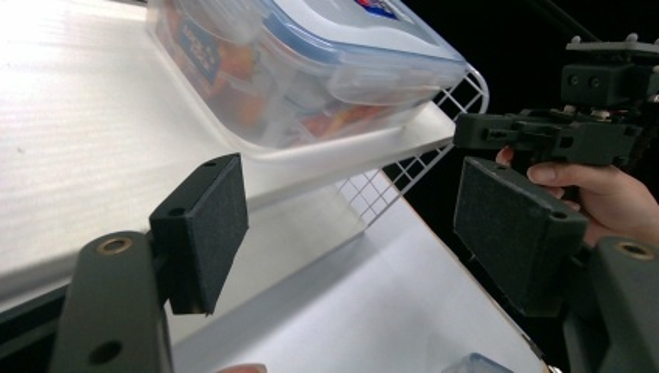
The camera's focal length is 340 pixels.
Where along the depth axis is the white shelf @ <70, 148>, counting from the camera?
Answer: Somewhere near 121 mm.
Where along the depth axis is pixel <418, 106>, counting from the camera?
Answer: Somewhere near 258 mm.
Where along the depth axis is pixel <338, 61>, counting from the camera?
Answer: Somewhere near 133 mm.
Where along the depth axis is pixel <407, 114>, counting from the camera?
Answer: Somewhere near 257 mm.
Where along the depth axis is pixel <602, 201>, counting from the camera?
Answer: Somewhere near 271 mm.
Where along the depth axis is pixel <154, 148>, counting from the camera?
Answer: Somewhere near 140 mm.
